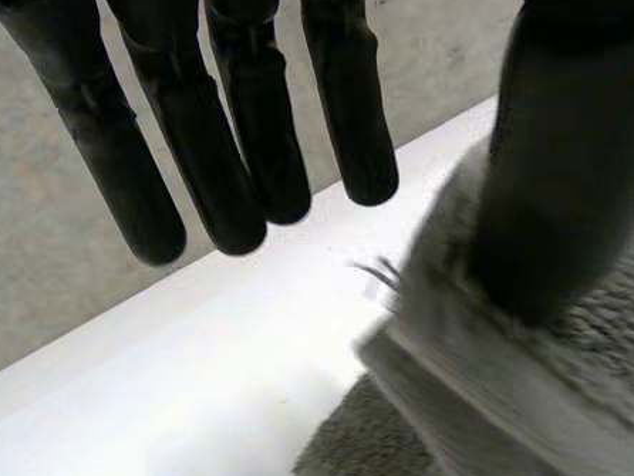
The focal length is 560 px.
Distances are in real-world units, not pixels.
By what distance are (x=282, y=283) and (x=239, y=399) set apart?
0.477 ft

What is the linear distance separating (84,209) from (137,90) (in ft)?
0.446

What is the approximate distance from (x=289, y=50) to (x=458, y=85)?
0.238 metres

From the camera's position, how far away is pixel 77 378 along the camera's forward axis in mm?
463

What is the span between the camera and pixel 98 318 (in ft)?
1.949

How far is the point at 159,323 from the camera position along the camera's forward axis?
50.1cm

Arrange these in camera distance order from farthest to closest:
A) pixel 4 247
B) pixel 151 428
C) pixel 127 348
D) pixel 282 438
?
pixel 4 247, pixel 127 348, pixel 151 428, pixel 282 438

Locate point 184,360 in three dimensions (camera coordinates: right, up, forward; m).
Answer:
(-0.098, -0.090, 0.409)

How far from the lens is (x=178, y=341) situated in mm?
444

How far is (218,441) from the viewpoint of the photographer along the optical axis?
30.0 cm

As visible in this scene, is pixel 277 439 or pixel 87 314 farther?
pixel 87 314

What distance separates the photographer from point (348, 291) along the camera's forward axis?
0.396 meters

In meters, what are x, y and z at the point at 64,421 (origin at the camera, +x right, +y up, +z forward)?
(-0.182, -0.133, 0.399)

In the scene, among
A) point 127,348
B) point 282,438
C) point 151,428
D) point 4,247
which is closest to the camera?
point 282,438

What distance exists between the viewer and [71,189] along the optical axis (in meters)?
0.584

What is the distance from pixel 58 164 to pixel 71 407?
0.269 m

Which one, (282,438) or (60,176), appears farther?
(60,176)

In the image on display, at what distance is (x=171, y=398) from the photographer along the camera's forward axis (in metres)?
0.364

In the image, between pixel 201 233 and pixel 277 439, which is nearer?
pixel 277 439

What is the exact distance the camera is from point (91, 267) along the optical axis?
23.61 inches

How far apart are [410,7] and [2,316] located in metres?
0.585

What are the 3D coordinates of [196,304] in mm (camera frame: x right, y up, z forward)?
(-107, -60, 501)

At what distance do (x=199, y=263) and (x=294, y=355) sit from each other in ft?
0.992
